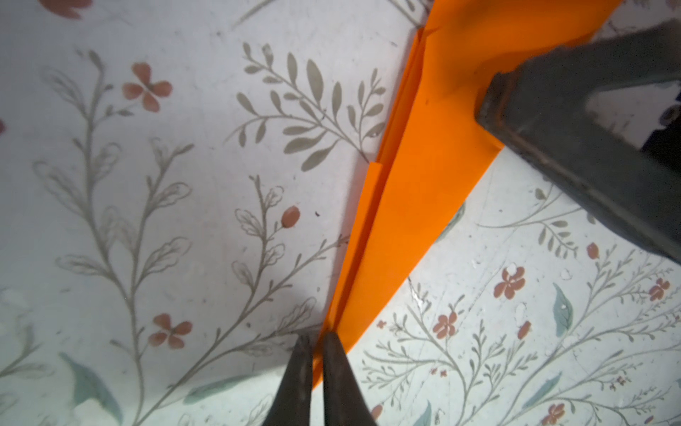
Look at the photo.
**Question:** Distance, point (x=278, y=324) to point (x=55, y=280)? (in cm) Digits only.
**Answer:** 7.3

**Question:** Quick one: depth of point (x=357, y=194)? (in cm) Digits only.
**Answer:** 8.8

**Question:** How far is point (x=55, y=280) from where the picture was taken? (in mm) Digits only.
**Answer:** 75

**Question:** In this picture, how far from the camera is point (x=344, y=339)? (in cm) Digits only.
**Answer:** 9.9

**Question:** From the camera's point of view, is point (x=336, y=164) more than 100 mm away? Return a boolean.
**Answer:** False

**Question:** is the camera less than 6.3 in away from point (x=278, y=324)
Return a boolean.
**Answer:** True

